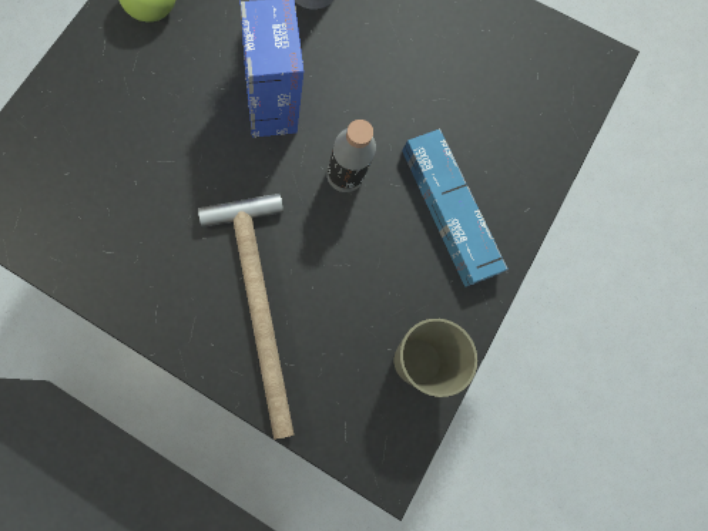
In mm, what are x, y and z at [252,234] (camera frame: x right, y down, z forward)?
(-132, -41, 777)

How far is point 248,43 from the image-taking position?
0.670m

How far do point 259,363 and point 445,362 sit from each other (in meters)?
0.230

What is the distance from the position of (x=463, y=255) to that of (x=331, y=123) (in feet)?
0.847

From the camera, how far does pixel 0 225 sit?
0.752m

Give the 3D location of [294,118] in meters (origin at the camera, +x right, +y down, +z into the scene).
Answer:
(-0.079, -0.195, 0.789)

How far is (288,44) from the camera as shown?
676 mm

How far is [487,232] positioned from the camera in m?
0.804

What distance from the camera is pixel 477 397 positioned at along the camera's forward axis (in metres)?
1.747

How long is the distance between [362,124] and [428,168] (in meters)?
0.148

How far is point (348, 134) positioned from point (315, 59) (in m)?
0.233

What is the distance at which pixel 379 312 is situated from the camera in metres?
0.800

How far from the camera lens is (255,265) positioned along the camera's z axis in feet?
2.511

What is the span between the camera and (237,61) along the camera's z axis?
84.6 cm
